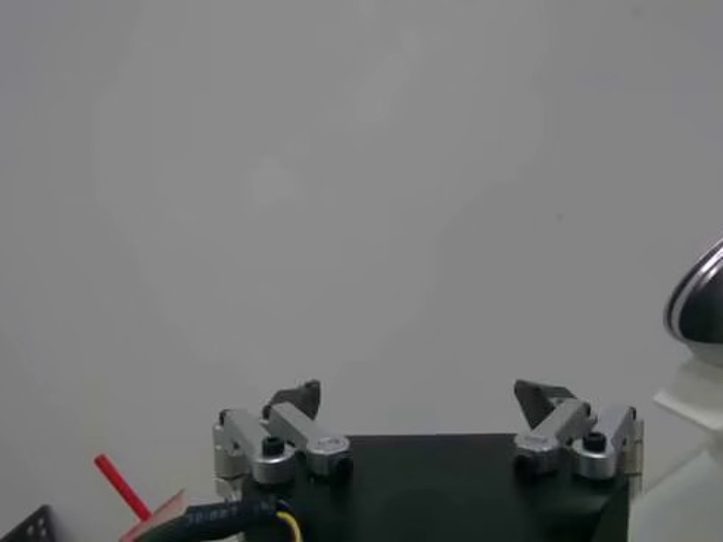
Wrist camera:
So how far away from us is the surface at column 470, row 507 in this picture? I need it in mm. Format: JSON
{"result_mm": 135}

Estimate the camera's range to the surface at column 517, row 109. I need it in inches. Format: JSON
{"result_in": 23.2}

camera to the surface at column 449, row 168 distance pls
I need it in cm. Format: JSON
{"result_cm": 60.5}

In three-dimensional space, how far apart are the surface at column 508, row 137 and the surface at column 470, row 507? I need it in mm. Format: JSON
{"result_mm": 535}

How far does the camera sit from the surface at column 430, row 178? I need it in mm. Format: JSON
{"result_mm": 609}

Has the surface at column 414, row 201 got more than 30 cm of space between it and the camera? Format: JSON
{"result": true}

